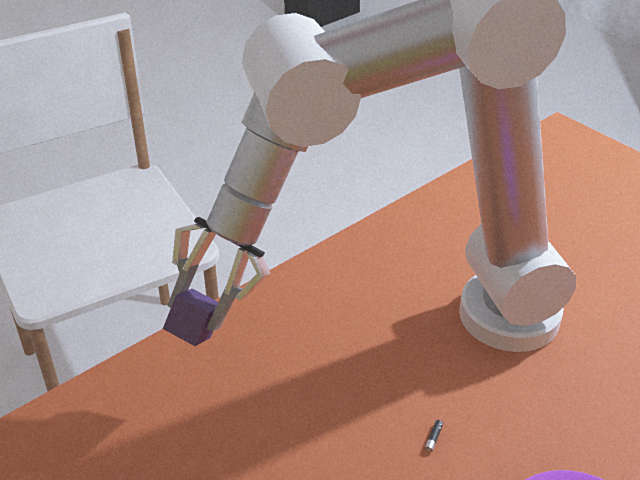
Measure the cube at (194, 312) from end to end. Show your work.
Physical span ≈ 5.7 cm
Edge pixels: (182, 338), (203, 295)
Span in the image = √((203 - 182)² + (338 - 295)²) = 48 px
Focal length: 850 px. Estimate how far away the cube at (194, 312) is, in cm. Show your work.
Distance from the camera = focal length · physical span / span in the image = 850 · 5.7 / 48 = 100.9 cm
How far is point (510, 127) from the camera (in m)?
0.921
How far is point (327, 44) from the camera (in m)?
0.893
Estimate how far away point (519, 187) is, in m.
0.980
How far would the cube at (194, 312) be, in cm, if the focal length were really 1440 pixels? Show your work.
Distance from the camera = focal length · physical span / span in the image = 1440 · 5.7 / 48 = 171.0 cm
